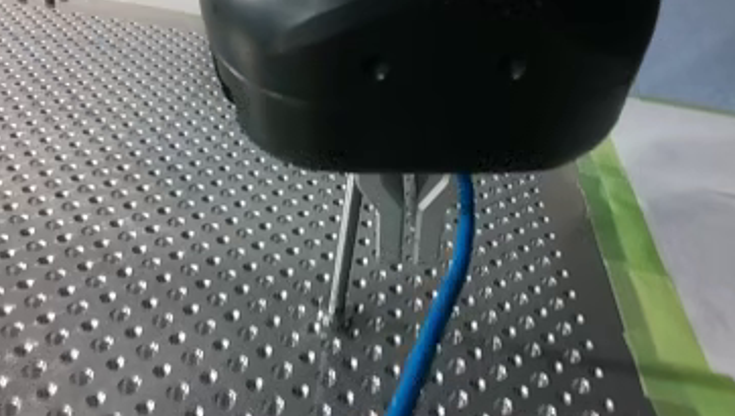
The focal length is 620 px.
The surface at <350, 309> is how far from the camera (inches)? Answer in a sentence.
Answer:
Measured from the camera, the surface at <350, 309> is 12.4 inches away.
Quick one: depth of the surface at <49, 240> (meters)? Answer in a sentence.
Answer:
The surface at <49, 240> sits 0.326 meters from the camera.
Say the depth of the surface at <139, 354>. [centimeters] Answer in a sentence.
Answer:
The surface at <139, 354> has a depth from the camera of 27.2 centimeters.
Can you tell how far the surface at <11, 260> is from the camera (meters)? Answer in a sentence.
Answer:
Seen from the camera, the surface at <11, 260> lies at a depth of 0.308 meters.
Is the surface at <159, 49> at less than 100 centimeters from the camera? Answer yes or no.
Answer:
yes
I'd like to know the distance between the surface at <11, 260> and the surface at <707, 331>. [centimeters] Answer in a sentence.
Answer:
The distance separating the surface at <11, 260> and the surface at <707, 331> is roughly 37.2 centimeters.
